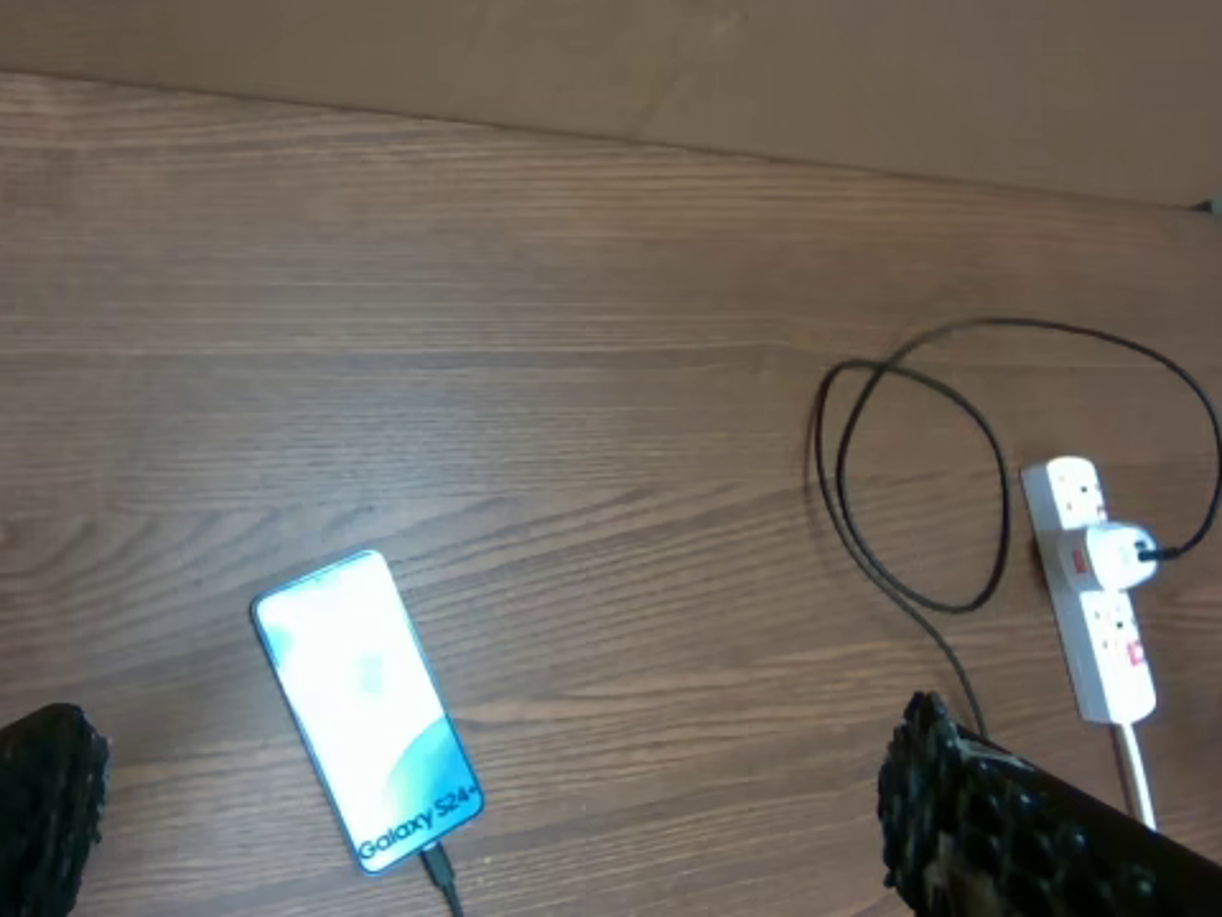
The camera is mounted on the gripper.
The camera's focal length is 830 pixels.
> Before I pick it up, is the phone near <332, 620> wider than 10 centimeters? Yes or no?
No.
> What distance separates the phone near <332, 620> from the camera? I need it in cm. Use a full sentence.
From the lens, the phone near <332, 620> is about 44.9 centimeters away.
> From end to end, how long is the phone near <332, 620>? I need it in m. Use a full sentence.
Based on the photo, the length of the phone near <332, 620> is estimated at 0.158 meters.
